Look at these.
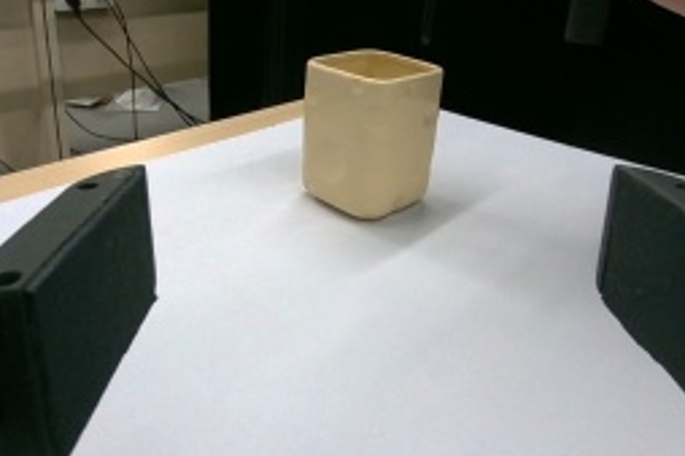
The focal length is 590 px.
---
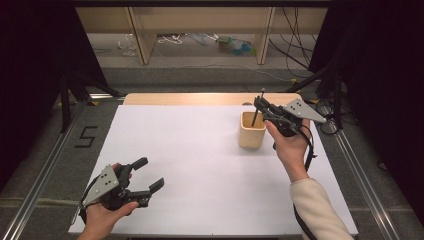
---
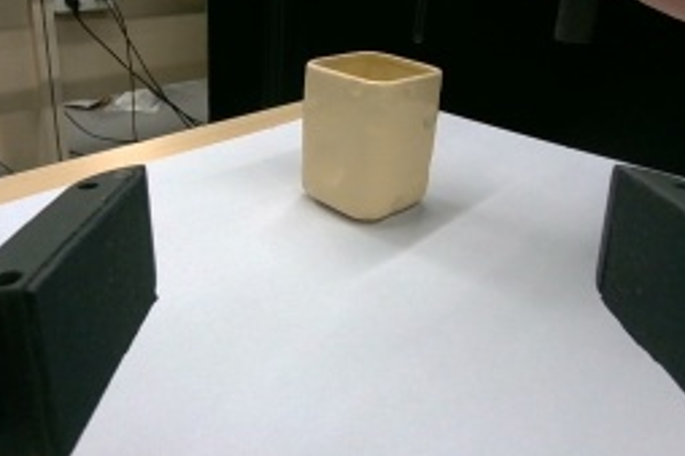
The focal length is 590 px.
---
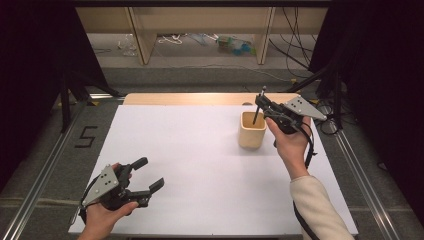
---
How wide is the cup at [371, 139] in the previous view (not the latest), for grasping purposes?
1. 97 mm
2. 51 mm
1. 97 mm
